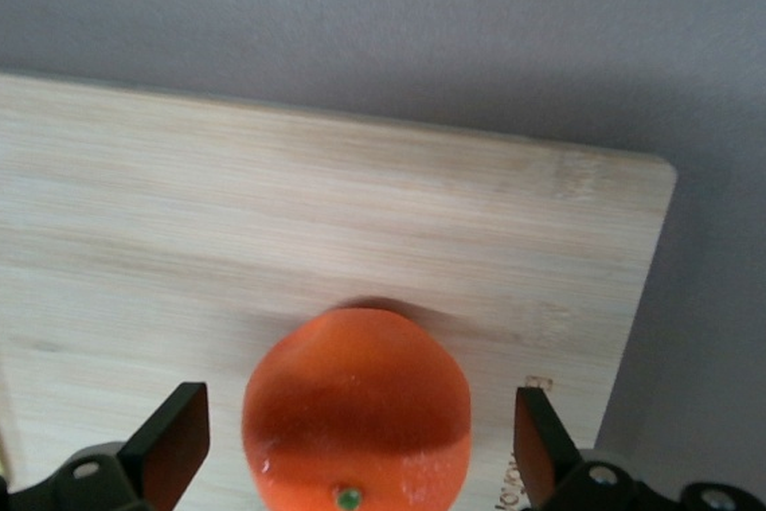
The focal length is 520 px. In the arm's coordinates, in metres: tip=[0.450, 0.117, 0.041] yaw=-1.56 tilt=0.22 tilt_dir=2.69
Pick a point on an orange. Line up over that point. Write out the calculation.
Orange: pixel (356, 417)
Spot straight below the gripper: (362, 415)
Error right in the image ≈ 0.001 m
Error up in the image ≈ 0.011 m
Image right, in the arm's axes = (cos(yaw), sin(yaw)) = (cos(-1.56), sin(-1.56)) = (0.011, -1.000)
Image up, in the arm's axes = (-sin(yaw), cos(yaw)) = (1.000, 0.011)
Move = error right × image right + error up × image up = 0.001 × (0.011, -1.000) + 0.011 × (1.000, 0.011) = (0.011, -0.001) m
Target = tip + move = (0.450, 0.117) + (0.011, -0.001) = (0.461, 0.116) m
Distance to move = √(0.011² + (-0.001)²) = 0.011 m
Lined up before moving (within 0.02 m)? 0.011 < 0.02, so yes
